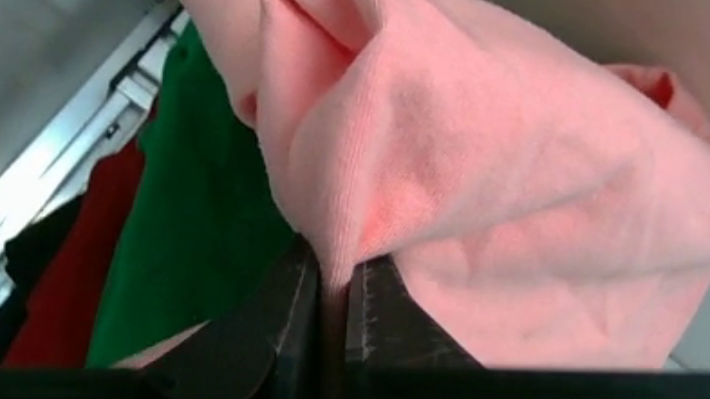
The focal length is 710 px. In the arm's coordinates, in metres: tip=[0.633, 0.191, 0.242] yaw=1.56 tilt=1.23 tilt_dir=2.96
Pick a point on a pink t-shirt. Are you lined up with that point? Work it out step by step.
Pink t-shirt: pixel (488, 165)
Spot straight below the gripper: (340, 252)
Gap right in the picture ≈ 0.020 m
Gap up in the picture ≈ 0.014 m
Picture right, in the arm's axes = (cos(yaw), sin(yaw)) = (cos(1.56), sin(1.56)) = (0.011, 1.000)
Picture up, in the arm's axes = (-sin(yaw), cos(yaw)) = (-1.000, 0.011)
Move = gap right × picture right + gap up × picture up = 0.020 × (0.011, 1.000) + 0.014 × (-1.000, 0.011) = (-0.014, 0.020) m
New position = tip + move = (0.633, 0.191) + (-0.014, 0.020) = (0.619, 0.211) m
Length of the move = √((-0.014)² + 0.020²) = 0.024 m
Lined up (within 0.02 m)? 0.024 ≥ 0.02, so no
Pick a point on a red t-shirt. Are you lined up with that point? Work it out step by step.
Red t-shirt: pixel (73, 277)
Spot straight below the gripper: (340, 252)
Gap right in the picture ≈ -0.043 m
Gap up in the picture ≈ 0.020 m, ignoring height (the point only appears below the landing spot because of the viewpoint)
Picture right, in the arm's axes = (cos(yaw), sin(yaw)) = (cos(1.56), sin(1.56)) = (0.011, 1.000)
Picture up, in the arm's axes = (-sin(yaw), cos(yaw)) = (-1.000, 0.011)
Move = gap right × picture right + gap up × picture up = -0.043 × (0.011, 1.000) + 0.020 × (-1.000, 0.011) = (-0.020, -0.043) m
New position = tip + move = (0.633, 0.191) + (-0.020, -0.043) = (0.613, 0.148) m
Length of the move = √((-0.020)² + (-0.043)²) = 0.047 m
Lined up (within 0.02 m)? 0.047 ≥ 0.02, so no
